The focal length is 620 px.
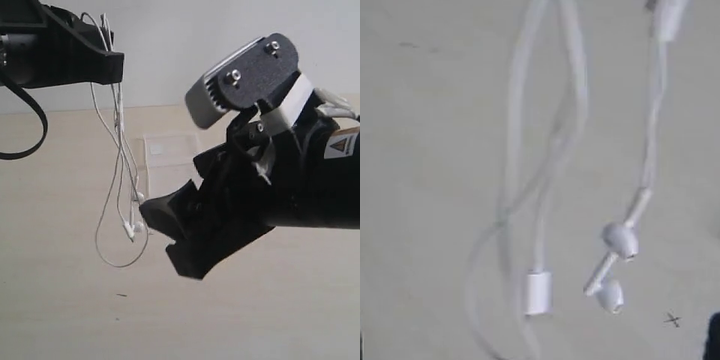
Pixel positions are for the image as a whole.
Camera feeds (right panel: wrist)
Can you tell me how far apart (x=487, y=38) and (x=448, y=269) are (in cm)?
23.5

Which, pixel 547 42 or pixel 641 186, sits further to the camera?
pixel 547 42

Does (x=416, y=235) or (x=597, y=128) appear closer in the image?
(x=416, y=235)

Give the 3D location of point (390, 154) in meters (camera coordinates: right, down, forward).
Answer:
(-0.112, -0.019, 0.461)

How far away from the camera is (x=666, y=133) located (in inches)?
18.71

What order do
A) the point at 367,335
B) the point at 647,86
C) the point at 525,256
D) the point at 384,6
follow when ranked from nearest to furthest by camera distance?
the point at 367,335, the point at 525,256, the point at 647,86, the point at 384,6

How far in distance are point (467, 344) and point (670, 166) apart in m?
0.196

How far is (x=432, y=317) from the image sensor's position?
37.8cm

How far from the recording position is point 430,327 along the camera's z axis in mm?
374

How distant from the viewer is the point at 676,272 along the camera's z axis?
15.71 inches

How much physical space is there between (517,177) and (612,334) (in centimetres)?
13.5

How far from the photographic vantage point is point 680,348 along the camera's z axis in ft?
1.205

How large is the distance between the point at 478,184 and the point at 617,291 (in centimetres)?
12.6

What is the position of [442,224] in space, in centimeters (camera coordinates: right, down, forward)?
(-6.7, 3.0, 42.2)

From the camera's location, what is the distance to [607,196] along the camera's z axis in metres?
0.438

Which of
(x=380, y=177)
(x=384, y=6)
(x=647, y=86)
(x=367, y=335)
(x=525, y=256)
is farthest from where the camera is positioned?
(x=384, y=6)

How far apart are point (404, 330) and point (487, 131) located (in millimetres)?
170

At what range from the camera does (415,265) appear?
0.401m

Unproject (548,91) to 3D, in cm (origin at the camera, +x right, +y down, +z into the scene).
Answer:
(0.7, -7.2, 50.4)

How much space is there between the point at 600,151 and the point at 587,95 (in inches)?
2.31

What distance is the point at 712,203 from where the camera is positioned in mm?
433

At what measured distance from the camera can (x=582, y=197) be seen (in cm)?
43.7

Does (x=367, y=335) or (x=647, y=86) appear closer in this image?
(x=367, y=335)
